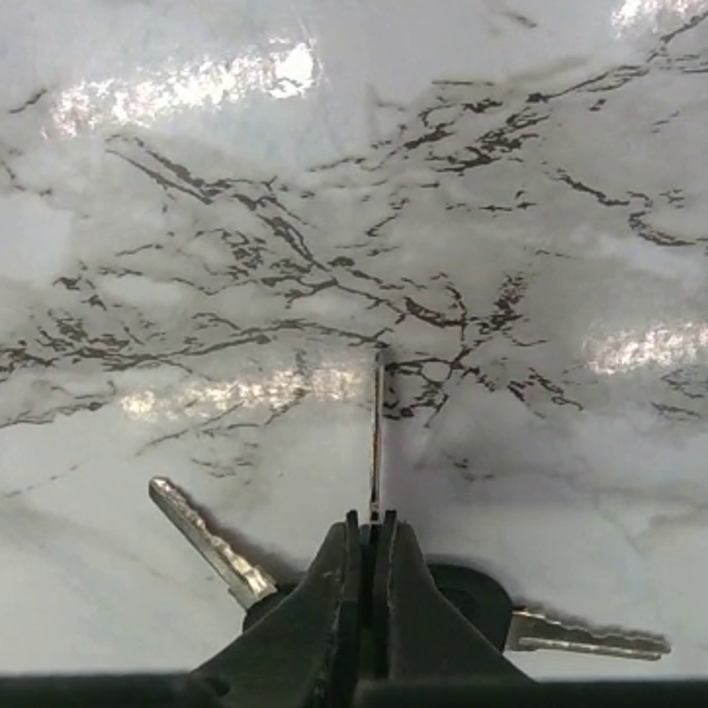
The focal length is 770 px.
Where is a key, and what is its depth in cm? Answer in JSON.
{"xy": [534, 630], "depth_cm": 17.3}
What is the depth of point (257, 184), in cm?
13.7
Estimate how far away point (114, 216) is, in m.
0.14
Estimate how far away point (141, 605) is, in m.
0.18
